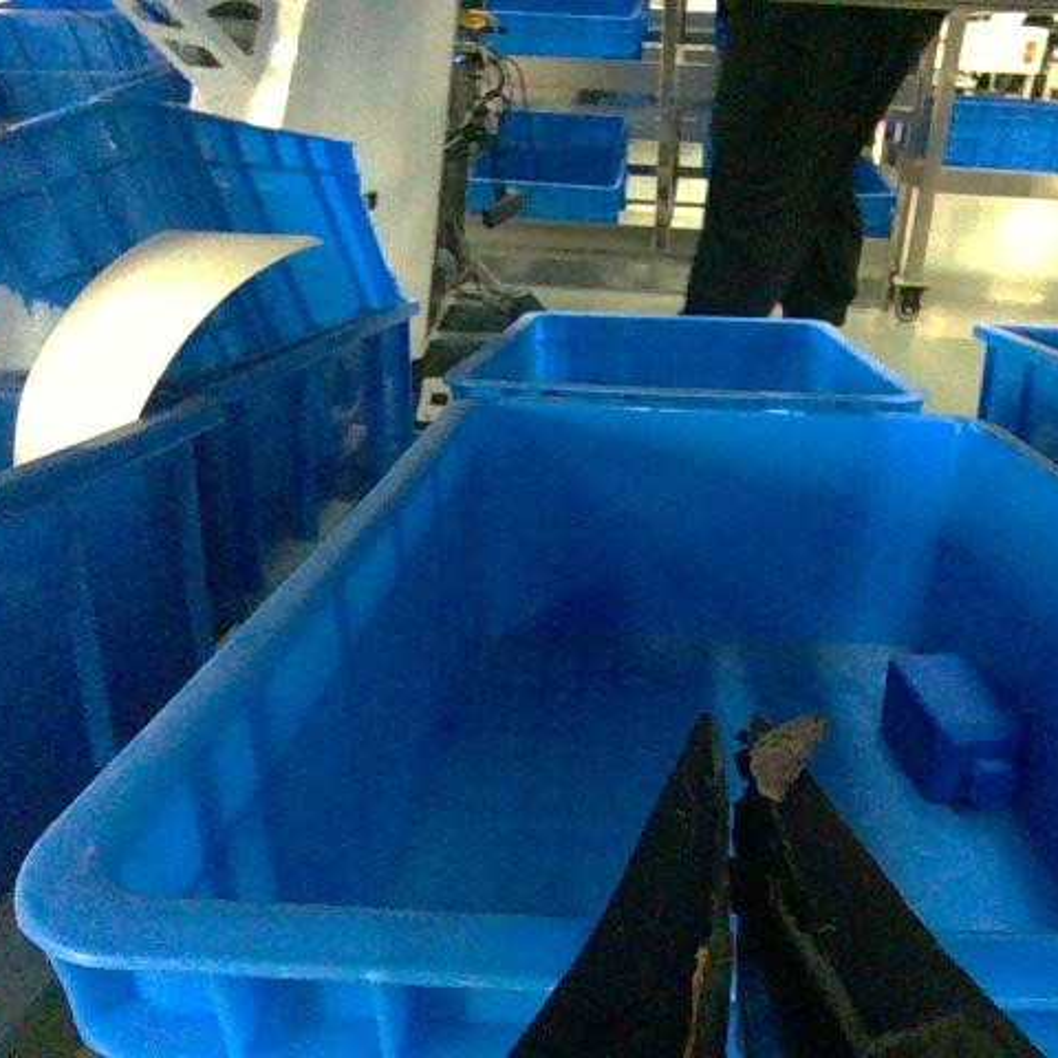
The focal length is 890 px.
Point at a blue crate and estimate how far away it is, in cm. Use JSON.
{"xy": [693, 364], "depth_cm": 95.4}
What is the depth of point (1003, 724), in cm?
41.7
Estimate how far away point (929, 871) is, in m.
0.391
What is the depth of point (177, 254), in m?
0.501
